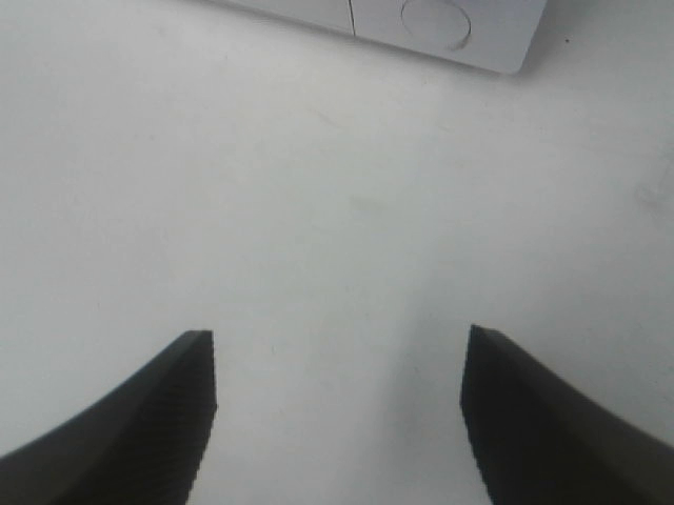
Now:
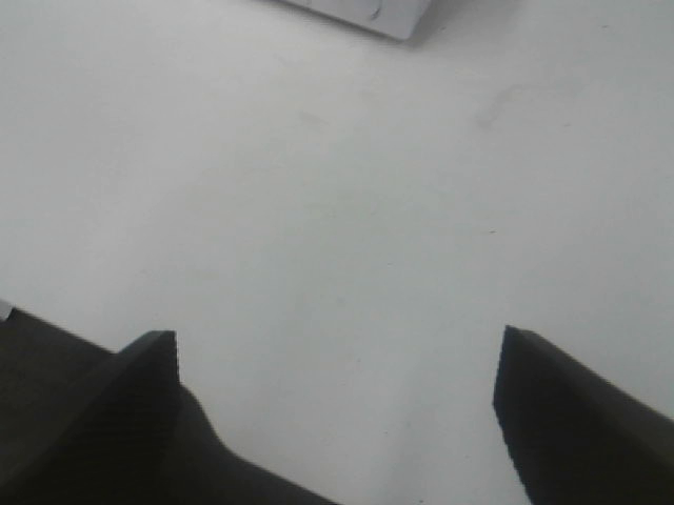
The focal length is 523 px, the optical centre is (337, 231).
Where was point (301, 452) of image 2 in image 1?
out of view
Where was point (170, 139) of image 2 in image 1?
[196, 236]
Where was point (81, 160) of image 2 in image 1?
[76, 273]
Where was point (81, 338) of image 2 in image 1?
out of view
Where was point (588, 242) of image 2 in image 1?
out of view
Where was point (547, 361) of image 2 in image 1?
on the gripper
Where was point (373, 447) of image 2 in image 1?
out of view
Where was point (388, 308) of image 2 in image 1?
out of view
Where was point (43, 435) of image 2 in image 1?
on the gripper
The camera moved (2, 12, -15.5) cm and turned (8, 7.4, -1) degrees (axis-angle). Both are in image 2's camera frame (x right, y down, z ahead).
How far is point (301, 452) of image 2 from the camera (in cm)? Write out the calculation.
Same point in image 1: out of view, so can't triangulate
Estimated depth ≈ 34.0 cm
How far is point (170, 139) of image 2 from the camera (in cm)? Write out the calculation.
Same point in image 1: (196, 236)
Lens distortion: small
Corrected for the turn = (196, 236) rotated by (-8, -7.4, 1) degrees = (118, 308)
Parallax in y = 308 − 139 = 169 px
Pixels from centre = 308 − 231 = 77 px
Depth = (focal length × move down − pixels from centre × move ahead) ÷ parallax = (523 × 12 − 77 × (-15.5)) ÷ 169 = (6276 − (-1193.5)) ÷ 169 = 7469.5 ÷ 169 = 44.2 cm
